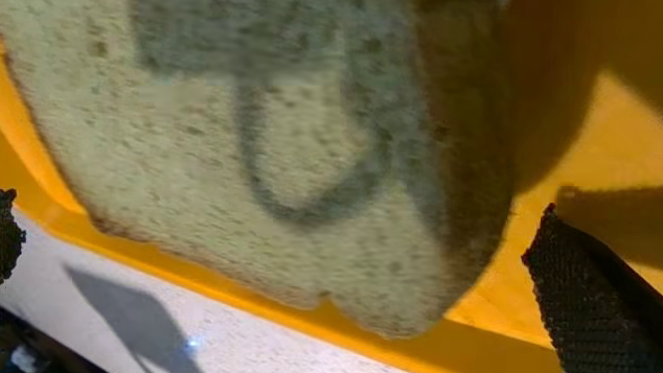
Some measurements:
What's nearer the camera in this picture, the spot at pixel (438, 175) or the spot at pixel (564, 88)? The spot at pixel (438, 175)
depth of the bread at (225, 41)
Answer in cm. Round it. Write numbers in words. Eleven centimetres
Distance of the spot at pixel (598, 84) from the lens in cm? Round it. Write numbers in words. Twelve centimetres
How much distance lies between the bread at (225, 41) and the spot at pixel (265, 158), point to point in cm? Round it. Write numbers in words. Two centimetres
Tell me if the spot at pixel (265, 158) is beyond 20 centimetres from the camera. Nope
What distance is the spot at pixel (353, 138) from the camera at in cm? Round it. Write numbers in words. Ten centimetres
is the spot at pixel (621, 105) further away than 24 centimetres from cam Nope
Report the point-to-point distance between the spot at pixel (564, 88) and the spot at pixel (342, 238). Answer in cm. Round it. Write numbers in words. Four centimetres
